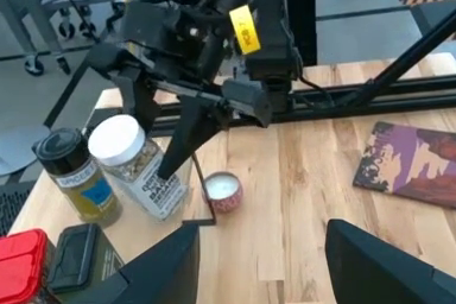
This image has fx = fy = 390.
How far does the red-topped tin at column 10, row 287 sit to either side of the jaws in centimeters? Left: 17.0 cm.
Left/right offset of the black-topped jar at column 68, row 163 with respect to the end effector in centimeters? Left: 15.7 cm.
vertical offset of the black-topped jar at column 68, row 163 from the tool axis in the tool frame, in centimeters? Down: 5.2 cm.
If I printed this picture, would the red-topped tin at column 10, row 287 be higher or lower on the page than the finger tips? Lower.
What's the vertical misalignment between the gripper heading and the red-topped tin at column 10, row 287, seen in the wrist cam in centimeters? Down: 11.5 cm.
